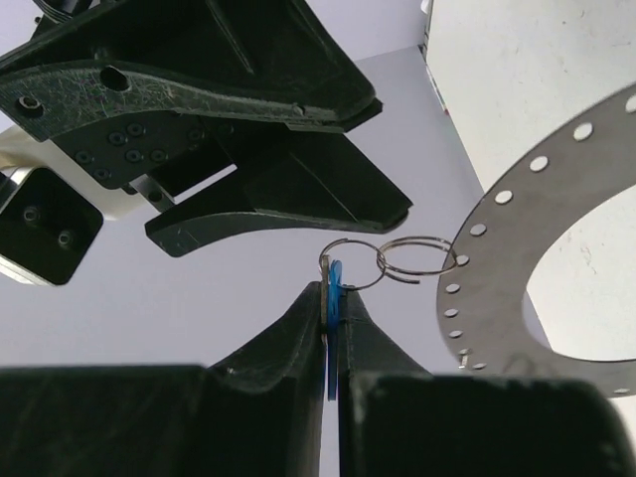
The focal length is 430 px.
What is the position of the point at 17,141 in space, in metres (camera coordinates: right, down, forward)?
(-0.122, -0.039, 0.183)

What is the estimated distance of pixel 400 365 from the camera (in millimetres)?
78

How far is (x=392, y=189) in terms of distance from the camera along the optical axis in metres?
0.157

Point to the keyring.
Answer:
(384, 263)

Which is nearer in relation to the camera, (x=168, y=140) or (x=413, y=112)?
(x=168, y=140)

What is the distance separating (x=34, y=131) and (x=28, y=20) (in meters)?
0.711

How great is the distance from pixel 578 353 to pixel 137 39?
62.0 centimetres

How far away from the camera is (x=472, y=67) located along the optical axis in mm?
652

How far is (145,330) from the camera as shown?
0.755 m

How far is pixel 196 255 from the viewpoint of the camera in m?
0.794

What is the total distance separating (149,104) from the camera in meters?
0.140

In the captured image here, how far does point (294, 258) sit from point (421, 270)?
225mm

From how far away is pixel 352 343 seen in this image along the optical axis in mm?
91

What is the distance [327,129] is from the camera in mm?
121

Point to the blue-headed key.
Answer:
(332,323)

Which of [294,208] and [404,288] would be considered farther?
[404,288]

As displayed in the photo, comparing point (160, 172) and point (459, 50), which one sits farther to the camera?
point (459, 50)

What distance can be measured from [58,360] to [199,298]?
255 millimetres

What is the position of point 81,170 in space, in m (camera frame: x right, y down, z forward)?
(-0.101, -0.029, 0.192)
